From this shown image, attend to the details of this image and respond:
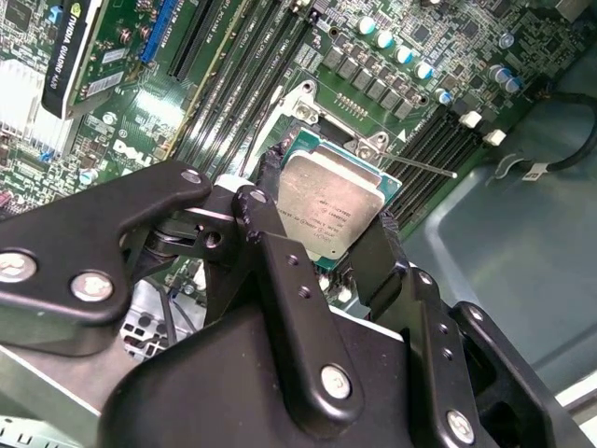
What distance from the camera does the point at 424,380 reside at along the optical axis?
76mm

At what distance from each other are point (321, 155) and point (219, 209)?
0.171 ft

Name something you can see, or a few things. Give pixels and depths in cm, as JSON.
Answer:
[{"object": "cpu", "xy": [333, 198], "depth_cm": 14.4}]

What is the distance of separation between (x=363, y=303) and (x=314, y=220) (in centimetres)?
3.8

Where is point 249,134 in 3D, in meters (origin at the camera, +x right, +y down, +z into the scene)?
(-0.030, -0.055, 0.232)

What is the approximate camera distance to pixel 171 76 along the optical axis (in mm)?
214

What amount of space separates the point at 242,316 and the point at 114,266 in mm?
26

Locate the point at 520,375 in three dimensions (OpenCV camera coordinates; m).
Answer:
(0.058, 0.040, 0.095)

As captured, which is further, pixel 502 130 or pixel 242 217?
pixel 502 130

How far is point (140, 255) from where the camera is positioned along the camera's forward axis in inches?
3.86

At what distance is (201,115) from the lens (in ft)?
0.737

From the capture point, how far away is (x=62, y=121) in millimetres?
222

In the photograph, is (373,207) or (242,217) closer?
(242,217)

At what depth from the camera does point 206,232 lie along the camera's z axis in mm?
104

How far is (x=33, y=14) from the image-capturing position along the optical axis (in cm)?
19.9

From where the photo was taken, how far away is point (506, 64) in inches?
8.24

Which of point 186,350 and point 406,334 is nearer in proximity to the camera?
point 186,350

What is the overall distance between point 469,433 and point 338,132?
0.617 feet
